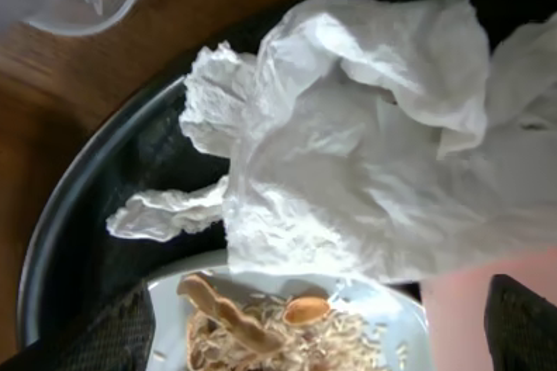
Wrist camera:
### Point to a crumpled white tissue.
436,153

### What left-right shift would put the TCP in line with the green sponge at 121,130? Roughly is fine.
I don't see any green sponge in this image.

